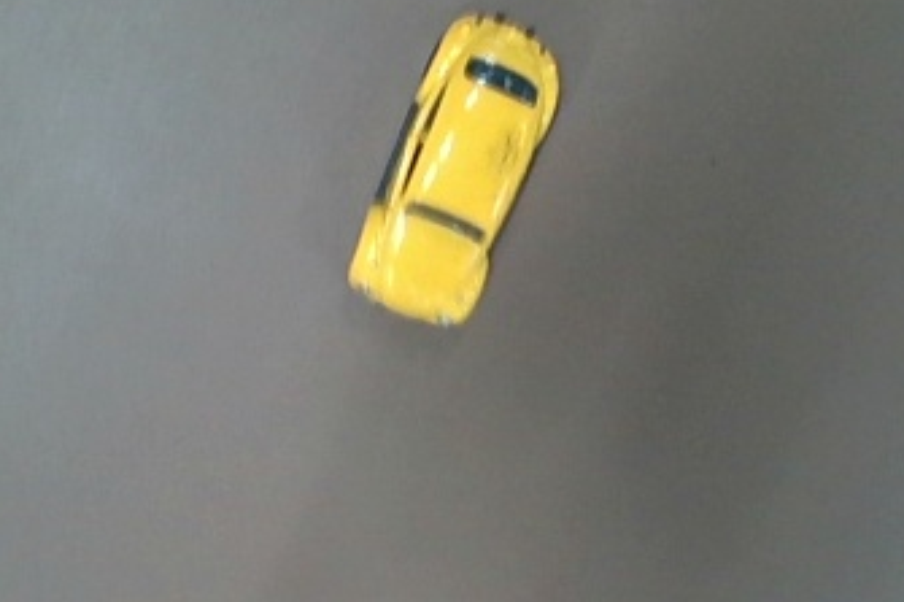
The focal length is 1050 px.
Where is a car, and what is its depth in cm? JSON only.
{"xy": [457, 203], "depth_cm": 35.0}
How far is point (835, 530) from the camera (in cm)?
43.9
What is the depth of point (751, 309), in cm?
40.8
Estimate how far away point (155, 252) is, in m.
0.372
